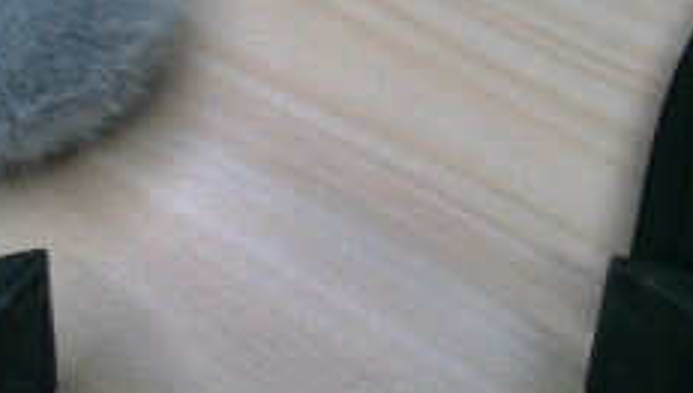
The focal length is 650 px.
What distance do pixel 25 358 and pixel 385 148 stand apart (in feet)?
0.25

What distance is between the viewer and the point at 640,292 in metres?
0.09

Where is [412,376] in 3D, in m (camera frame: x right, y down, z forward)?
(0.010, 0.029, 0.105)

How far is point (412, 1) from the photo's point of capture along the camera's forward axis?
0.492 feet

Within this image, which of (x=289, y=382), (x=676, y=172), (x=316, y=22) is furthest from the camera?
(x=316, y=22)

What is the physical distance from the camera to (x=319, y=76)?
13.6 cm

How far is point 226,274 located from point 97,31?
4.8 centimetres

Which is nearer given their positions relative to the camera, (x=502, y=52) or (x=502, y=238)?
(x=502, y=238)

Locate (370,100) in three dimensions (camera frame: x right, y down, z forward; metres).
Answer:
(0.004, -0.019, 0.134)

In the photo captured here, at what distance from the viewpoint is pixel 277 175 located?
122 mm

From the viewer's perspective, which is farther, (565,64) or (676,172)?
(565,64)

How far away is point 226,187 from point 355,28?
0.05 m

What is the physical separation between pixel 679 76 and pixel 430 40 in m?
0.05

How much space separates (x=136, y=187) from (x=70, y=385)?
0.04 metres

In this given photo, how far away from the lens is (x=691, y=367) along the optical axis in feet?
0.25

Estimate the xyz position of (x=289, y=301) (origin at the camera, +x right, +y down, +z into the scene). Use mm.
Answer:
(-10, 18, 109)

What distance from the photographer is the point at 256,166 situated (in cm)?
12.3

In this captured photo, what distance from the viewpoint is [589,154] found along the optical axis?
133mm

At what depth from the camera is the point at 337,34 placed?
0.14 meters

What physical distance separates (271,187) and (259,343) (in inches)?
1.19

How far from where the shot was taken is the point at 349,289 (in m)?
0.11

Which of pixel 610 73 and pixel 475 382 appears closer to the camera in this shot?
pixel 475 382

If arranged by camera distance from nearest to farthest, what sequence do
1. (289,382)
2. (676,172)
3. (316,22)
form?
(289,382) → (676,172) → (316,22)
